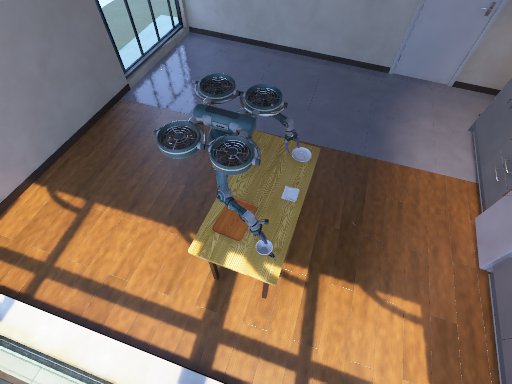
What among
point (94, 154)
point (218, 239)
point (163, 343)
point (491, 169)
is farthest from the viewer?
point (94, 154)

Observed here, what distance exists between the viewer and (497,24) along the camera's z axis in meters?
3.42

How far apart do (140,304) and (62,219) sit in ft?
4.06

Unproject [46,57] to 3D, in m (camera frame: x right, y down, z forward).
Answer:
(-2.061, -1.323, 2.773)

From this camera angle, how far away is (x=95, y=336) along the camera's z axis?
2.06 metres

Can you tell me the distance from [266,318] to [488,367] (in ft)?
5.54

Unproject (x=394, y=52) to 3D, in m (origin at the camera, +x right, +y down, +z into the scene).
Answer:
(1.995, -2.009, 4.059)

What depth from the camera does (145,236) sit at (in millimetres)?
2680

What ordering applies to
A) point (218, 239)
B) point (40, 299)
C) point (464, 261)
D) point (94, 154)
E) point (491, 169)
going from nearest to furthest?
point (218, 239) → point (40, 299) → point (464, 261) → point (491, 169) → point (94, 154)

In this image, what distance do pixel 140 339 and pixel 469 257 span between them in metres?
2.95

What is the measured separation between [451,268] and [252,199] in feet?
6.45

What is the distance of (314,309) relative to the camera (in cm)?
232.6

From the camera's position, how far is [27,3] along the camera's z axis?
97.77 inches

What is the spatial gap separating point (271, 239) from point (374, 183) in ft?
5.76

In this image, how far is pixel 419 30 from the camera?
3.75 m

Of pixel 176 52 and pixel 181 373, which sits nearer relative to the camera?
pixel 181 373

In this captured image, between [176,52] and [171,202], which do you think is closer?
[171,202]

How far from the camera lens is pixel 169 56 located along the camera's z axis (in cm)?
447.8

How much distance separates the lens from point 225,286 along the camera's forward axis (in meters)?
2.42

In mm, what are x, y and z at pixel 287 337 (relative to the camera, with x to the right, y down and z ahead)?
(246, 1138, 2204)

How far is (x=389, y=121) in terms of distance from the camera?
367.2 cm

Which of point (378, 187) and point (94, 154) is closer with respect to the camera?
point (378, 187)

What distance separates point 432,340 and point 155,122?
3635mm
